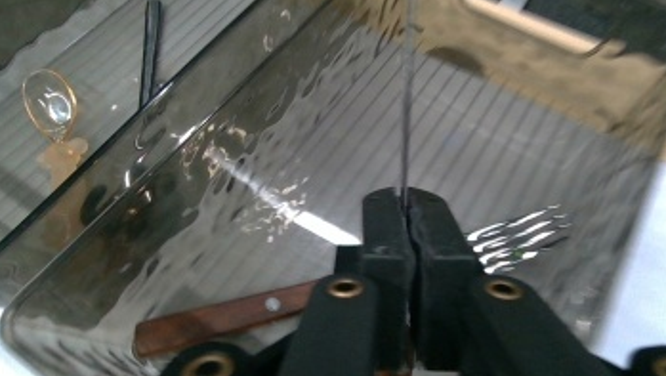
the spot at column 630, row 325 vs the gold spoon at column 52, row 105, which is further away The gold spoon at column 52, row 105.
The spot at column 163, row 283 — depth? Approximately 209 millimeters.
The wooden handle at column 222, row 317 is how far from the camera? Approximately 186 millimeters.
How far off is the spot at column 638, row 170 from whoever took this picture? Approximately 159 millimeters.
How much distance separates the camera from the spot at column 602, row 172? Approximately 213 millimeters.
